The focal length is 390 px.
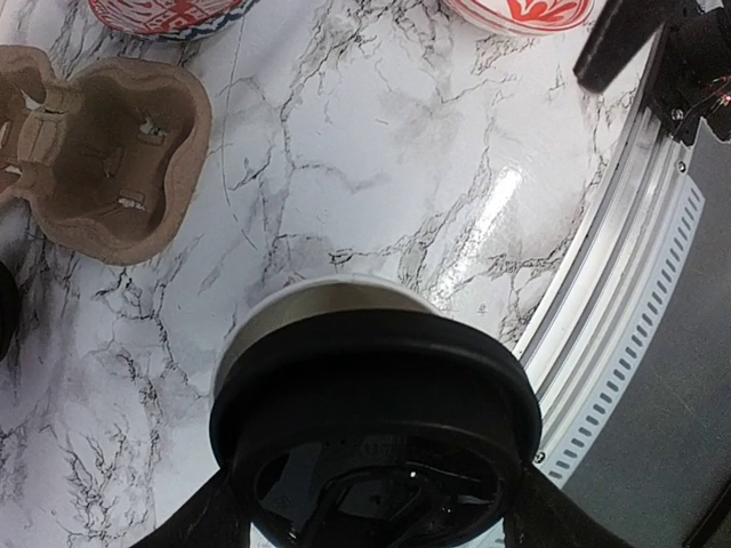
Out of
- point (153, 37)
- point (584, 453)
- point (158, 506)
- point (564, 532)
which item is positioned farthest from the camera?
point (584, 453)

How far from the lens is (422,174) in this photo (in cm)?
22.2

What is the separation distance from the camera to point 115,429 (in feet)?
0.688

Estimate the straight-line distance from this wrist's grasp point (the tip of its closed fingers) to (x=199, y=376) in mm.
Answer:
162

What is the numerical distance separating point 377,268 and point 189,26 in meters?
0.167

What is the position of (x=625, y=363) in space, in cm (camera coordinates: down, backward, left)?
(6.7, -26.5, -20.7)

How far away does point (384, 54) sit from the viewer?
210 millimetres

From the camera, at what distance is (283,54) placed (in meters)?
0.202

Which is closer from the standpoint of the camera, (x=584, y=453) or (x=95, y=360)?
(x=95, y=360)

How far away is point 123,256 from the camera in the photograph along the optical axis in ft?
0.525

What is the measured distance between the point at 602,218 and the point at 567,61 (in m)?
0.121

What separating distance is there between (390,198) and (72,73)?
236mm

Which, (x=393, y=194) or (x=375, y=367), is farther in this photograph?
(x=393, y=194)

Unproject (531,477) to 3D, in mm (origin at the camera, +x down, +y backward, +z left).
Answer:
(45, -76, -37)

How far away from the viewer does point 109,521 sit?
8.45 inches

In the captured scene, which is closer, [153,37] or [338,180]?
[153,37]

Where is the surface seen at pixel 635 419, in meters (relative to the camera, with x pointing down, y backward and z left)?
(0.123, -0.275, -0.235)

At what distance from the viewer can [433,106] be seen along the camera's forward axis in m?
0.218

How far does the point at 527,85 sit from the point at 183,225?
0.784 ft

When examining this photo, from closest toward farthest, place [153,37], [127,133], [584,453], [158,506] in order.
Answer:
[153,37] < [127,133] < [158,506] < [584,453]

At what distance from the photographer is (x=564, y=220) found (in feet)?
0.785

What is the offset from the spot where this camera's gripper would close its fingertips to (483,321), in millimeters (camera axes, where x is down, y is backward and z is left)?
(-28, -144, -69)

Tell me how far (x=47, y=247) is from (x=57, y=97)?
0.321 feet

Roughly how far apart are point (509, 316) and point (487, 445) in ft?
0.608

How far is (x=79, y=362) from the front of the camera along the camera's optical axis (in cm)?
20.2

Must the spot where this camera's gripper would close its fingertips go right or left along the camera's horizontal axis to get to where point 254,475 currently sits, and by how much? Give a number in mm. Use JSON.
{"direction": "left", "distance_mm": 27}

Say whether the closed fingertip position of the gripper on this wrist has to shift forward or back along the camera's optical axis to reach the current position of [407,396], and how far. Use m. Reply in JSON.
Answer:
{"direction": "back", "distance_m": 0.027}
